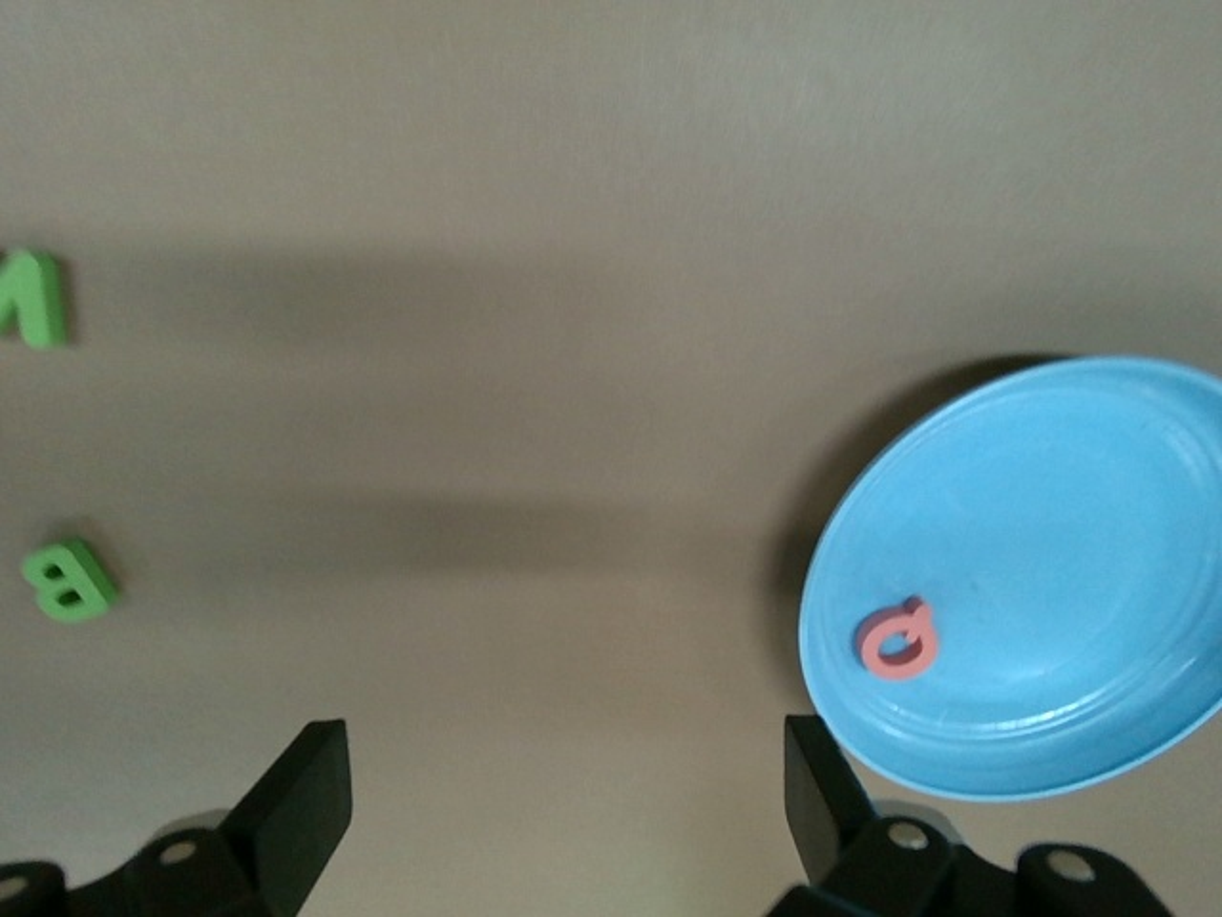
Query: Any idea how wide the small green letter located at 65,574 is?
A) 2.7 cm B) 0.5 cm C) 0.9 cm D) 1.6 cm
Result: A
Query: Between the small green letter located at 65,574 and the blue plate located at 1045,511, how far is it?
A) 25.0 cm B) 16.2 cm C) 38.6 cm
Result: C
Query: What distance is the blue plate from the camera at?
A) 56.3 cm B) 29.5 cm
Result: B
